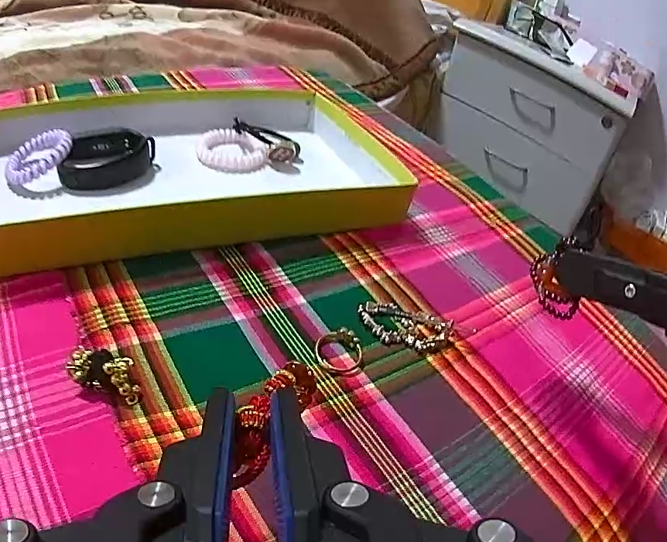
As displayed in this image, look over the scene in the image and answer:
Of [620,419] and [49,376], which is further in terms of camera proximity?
[620,419]

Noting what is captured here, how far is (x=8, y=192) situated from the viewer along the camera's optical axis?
9.54 inches

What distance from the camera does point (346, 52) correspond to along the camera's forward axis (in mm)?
824

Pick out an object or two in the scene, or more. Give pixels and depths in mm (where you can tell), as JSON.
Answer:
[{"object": "black band", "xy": [105, 159]}, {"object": "purple coil band", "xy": [38, 161]}, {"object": "gold bead chain", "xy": [408, 325]}, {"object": "red bead bracelet", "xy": [261, 423]}, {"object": "pink coil bracelet", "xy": [232, 151]}, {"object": "yellow tray", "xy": [175, 231], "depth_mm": 231}]

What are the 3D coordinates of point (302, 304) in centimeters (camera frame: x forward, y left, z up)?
(23.8, 1.6, -1.7)

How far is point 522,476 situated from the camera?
190 mm

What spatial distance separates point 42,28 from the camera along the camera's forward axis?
2.230ft

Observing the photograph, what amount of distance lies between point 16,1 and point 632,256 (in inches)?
62.21

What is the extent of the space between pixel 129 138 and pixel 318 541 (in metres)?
0.294

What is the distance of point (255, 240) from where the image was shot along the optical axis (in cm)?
26.5

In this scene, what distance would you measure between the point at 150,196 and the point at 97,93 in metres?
0.188

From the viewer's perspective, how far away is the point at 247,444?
0.385 ft

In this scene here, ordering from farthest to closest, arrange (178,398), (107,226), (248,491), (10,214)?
(10,214)
(107,226)
(178,398)
(248,491)

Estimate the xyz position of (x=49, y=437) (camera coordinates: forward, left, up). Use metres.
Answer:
(0.146, 0.104, -0.063)

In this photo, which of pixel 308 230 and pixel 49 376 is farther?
pixel 308 230

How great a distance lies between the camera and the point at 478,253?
32.0 centimetres

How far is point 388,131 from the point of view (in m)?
0.446
